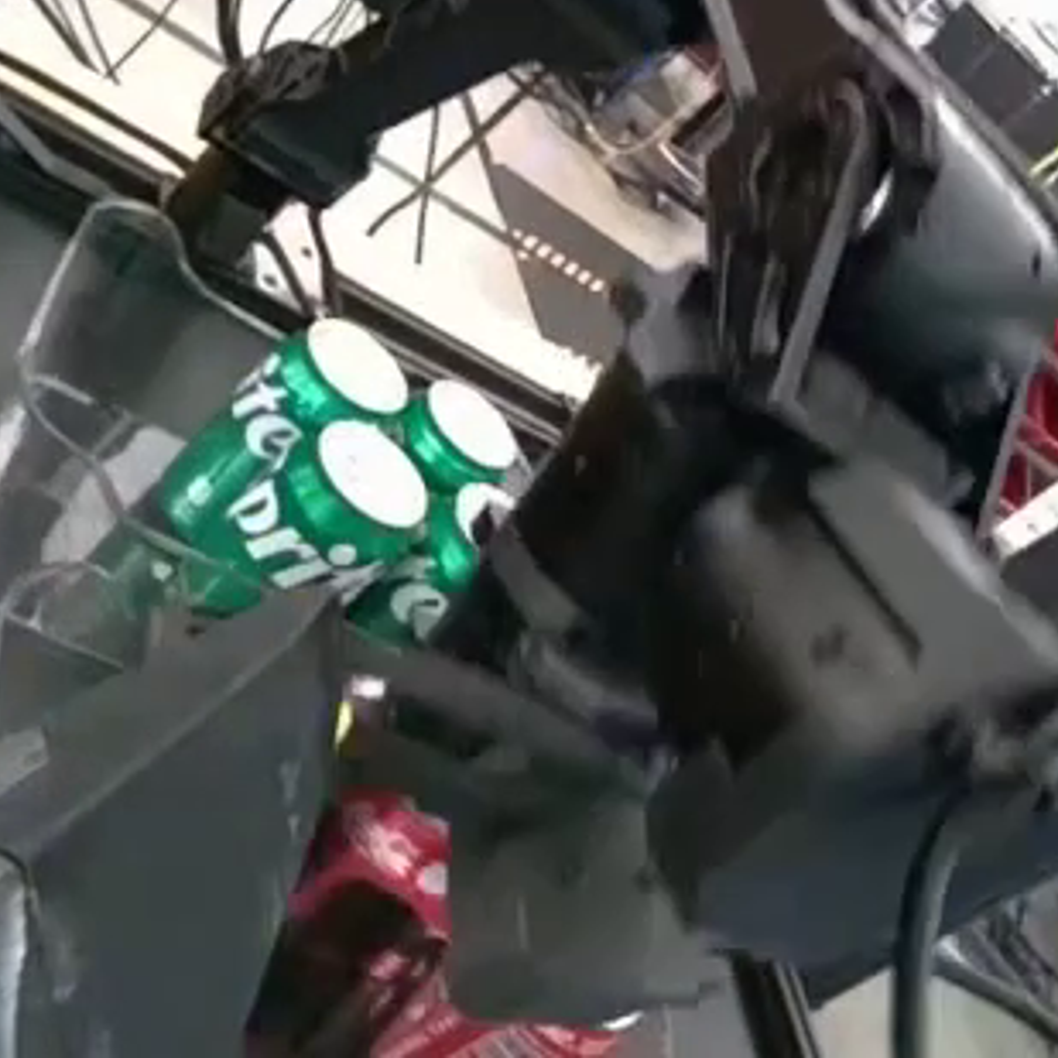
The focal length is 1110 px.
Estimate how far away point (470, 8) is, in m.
0.468
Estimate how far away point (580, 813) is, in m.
0.241
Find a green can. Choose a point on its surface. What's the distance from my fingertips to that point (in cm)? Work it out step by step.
Where the fingertips would meet: pixel (715, 631), depth ≈ 10.9 cm
Green can: pixel (457, 436), depth ≈ 52.6 cm
Ahead = object depth - fingertip depth = 52.6 - 10.9 = 41.7 cm
Right of the fingertips ≈ -8.2 cm
Down from the fingertips ≈ -2.2 cm
Distance = √(ahead² + right² + down²) = √(41.7² + (-8.2)² + (-2.2)²) = 42.6 cm
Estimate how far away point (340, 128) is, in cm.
59.4
